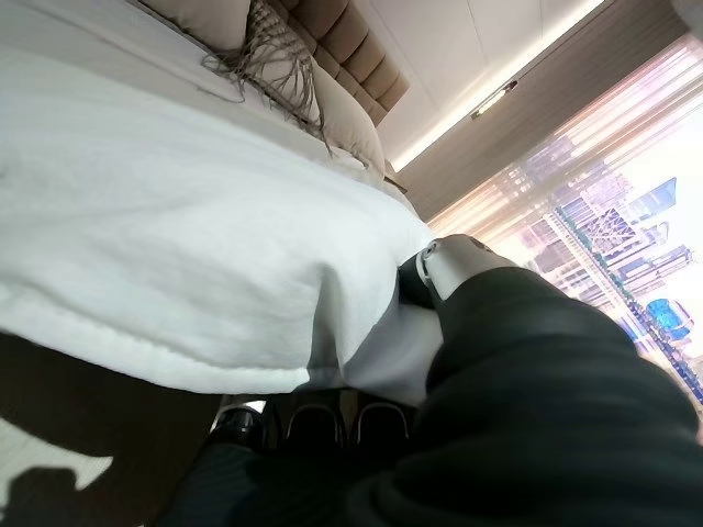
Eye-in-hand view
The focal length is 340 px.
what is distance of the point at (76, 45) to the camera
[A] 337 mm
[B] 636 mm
B
